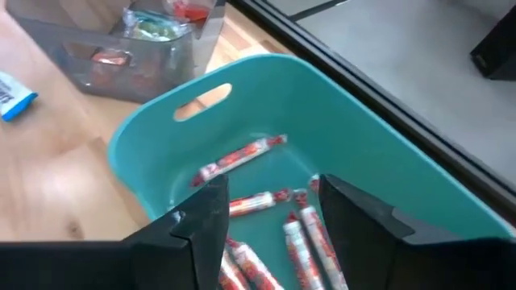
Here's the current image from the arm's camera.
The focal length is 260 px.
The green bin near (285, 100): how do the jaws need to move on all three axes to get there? The move is 1 cm to the right, 1 cm up and 12 cm forward.
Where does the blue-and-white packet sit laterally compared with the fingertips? 22 cm to the left or so.
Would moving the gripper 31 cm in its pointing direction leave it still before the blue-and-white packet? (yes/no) no
